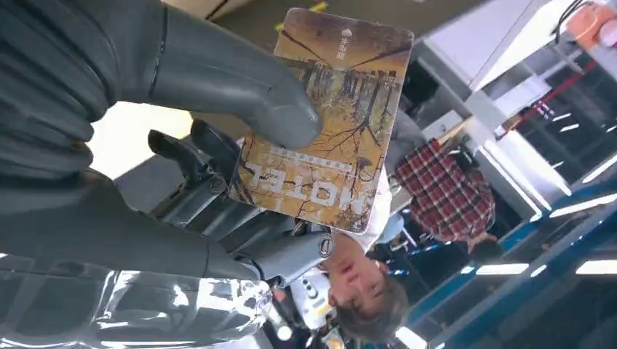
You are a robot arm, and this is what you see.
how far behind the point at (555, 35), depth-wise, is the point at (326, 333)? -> 1.40 metres.
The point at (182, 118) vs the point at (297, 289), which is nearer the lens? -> The point at (182, 118).
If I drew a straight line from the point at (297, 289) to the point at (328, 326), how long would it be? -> 0.29 metres.
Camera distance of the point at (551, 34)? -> 0.56 metres.
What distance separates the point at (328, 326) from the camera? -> 1.94 metres.
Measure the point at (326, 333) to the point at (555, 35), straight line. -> 1.89 metres.
